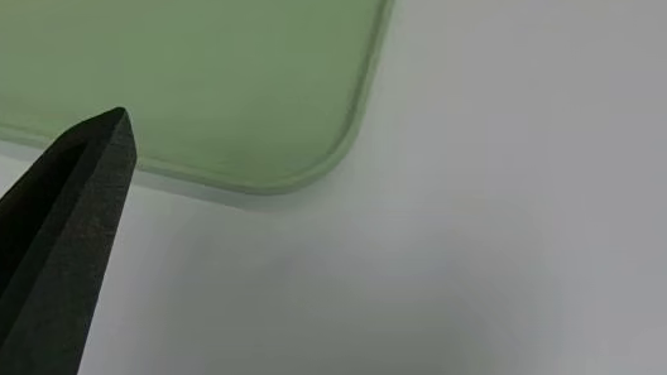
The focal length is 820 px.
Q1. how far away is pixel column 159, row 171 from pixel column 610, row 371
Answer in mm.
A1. approximately 172 millimeters

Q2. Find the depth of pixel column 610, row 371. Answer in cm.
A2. approximately 26.8 centimeters

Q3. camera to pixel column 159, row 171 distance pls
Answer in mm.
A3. approximately 302 millimeters

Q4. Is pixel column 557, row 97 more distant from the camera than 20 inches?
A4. no

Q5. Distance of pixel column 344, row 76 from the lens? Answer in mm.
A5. approximately 314 millimeters

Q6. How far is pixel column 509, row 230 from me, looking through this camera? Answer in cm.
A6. approximately 28.9 centimeters

